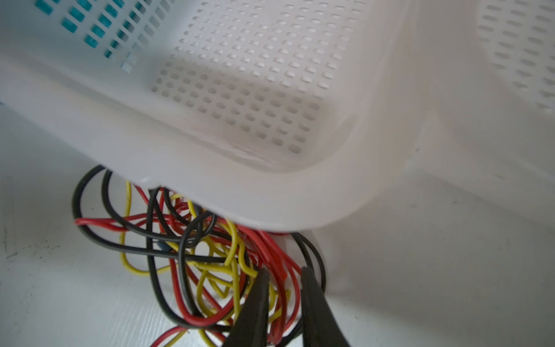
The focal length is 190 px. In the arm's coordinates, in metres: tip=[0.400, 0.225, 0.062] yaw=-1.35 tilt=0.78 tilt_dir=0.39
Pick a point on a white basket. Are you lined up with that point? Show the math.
White basket: at (255, 104)
Going straight down, the gripper lands at: (286, 273)
Gap right in the picture: about -0.031 m
Gap up in the picture: about 0.122 m
Picture right, in the arm's axes = (cos(yaw), sin(yaw)) = (cos(-1.35), sin(-1.35)) = (0.219, -0.976)
Picture up, in the arm's axes = (-sin(yaw), cos(yaw)) = (0.976, 0.219)
Move = gap right * picture right + gap up * picture up = -0.031 * (0.219, -0.976) + 0.122 * (0.976, 0.219) = (0.112, 0.057) m
Goal = tip + move = (0.400, 0.225) + (0.112, 0.057) = (0.512, 0.282) m
Distance to move = sqrt(0.112^2 + 0.057^2) = 0.126 m
Lined up (within 0.02 m)? 0.126 >= 0.02, so no
